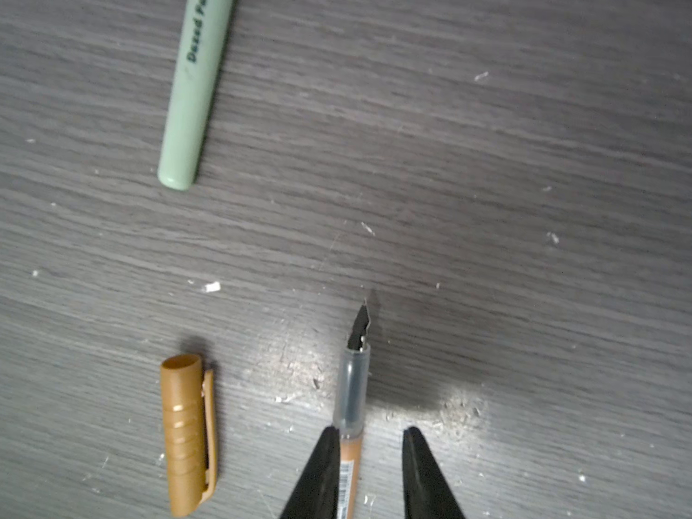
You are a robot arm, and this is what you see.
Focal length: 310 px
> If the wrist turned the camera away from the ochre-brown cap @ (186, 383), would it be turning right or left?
right
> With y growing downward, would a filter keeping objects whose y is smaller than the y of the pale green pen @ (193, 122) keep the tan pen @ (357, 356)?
no
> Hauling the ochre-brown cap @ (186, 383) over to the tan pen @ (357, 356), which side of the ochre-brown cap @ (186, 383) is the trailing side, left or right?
left
